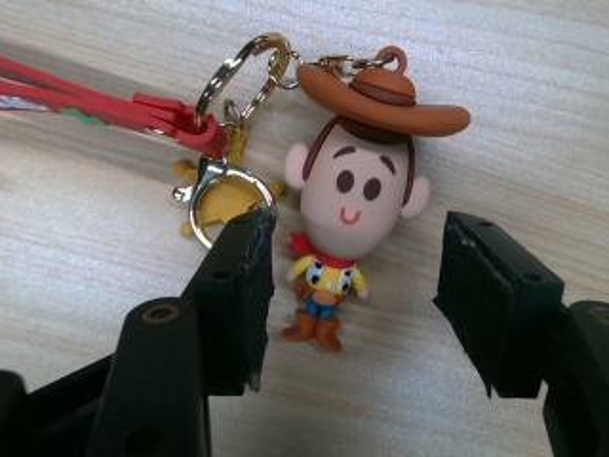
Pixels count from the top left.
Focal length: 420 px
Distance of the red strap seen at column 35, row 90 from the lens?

About 9 cm.

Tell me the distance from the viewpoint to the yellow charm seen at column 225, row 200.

About 11 cm.

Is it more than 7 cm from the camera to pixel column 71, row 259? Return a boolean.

True

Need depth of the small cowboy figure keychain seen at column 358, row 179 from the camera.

About 8 cm.

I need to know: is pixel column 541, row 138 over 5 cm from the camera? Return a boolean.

True

